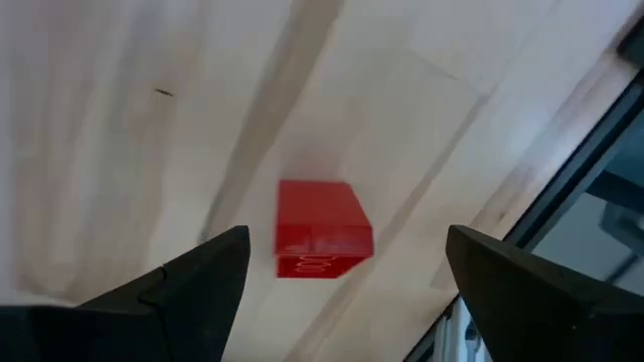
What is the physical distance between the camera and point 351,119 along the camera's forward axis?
13.4 cm

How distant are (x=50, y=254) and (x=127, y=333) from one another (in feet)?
0.46

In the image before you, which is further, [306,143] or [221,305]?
[306,143]

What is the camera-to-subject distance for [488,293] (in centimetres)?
8.5

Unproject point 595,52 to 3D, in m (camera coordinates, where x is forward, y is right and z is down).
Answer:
(0.132, 0.111, -0.054)

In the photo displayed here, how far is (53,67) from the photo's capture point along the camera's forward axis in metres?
0.12

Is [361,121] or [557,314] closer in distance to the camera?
[557,314]

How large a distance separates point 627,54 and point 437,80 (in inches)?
3.07

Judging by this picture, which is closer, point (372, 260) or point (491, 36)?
point (491, 36)

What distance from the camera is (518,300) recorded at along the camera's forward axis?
0.07 m

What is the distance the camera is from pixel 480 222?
16.4 cm

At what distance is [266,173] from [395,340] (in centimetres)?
13.4

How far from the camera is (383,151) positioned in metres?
0.14

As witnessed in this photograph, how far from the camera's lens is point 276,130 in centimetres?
13.3

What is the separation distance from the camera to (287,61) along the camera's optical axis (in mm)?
122

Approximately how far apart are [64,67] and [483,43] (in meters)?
0.16

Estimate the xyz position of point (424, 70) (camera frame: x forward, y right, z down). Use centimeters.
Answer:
(12.8, 4.0, -4.5)

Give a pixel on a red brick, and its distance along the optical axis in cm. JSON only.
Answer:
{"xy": [321, 229], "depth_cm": 10.6}
